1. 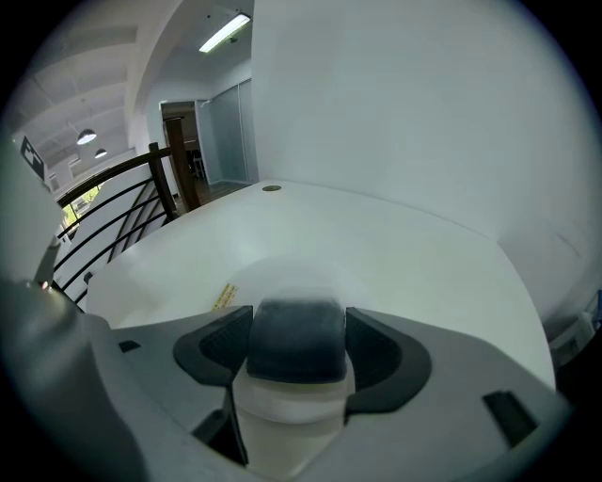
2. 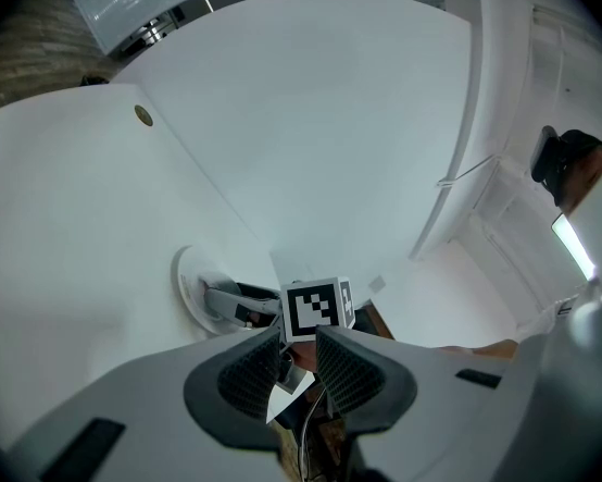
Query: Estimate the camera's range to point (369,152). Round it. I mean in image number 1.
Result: 13 in
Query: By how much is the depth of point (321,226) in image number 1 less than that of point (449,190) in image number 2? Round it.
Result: 31 in
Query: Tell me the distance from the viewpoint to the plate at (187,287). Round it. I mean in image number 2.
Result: 9 in
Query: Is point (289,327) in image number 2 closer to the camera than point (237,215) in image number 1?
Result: yes
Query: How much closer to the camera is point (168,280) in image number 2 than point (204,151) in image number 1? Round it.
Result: 134 in
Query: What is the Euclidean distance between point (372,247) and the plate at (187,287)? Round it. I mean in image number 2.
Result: 54 in
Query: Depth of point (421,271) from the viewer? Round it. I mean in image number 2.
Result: 80 in
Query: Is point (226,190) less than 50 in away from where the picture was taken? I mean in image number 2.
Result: yes
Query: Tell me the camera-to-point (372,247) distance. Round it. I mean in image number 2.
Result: 53 in
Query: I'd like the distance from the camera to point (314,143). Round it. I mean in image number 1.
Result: 16 in
